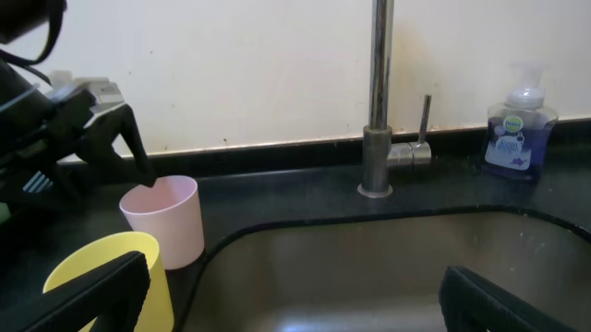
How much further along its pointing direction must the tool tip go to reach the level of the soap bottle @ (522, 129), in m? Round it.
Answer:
approximately 0.31 m
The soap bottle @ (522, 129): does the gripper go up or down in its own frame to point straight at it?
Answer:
down
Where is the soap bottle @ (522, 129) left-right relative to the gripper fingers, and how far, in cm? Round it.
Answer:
right: 29 cm
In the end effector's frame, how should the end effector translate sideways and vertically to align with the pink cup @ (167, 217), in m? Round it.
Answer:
left: 0.13 m, down: 0.10 m
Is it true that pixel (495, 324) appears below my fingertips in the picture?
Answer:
yes
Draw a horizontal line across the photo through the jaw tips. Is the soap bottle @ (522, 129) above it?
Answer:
yes
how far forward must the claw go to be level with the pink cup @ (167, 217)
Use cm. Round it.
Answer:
approximately 16 cm
